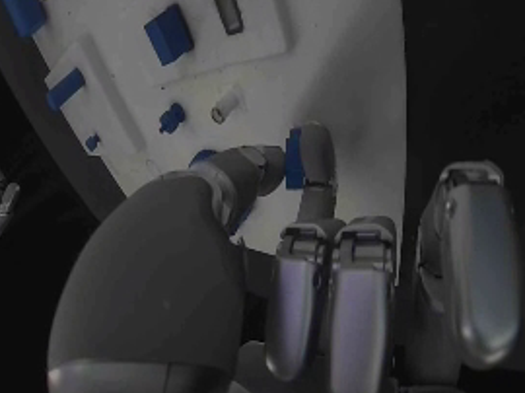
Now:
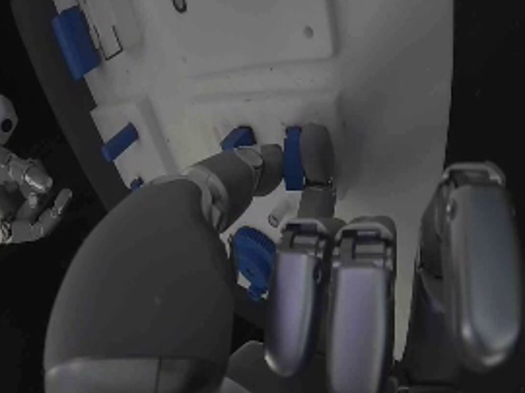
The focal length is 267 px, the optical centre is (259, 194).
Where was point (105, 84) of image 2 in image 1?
[54, 41]
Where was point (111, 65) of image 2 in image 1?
[53, 11]
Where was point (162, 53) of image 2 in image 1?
out of view
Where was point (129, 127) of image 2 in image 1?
[75, 72]
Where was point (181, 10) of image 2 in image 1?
out of view
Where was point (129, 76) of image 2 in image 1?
[70, 18]
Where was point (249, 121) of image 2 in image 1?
out of view
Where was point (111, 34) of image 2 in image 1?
out of view
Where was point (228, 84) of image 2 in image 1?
out of view
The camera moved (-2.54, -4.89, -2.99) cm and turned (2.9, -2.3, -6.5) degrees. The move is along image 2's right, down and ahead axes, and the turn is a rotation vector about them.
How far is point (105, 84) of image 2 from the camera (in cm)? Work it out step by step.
Match in image 1: (54, 41)
Lens distortion: too large to triangulate
Depth by eye ≈ 27.6 cm
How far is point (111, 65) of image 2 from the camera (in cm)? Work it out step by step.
Match in image 1: (53, 11)
Lens distortion: too large to triangulate
Depth by eye ≈ 24.5 cm
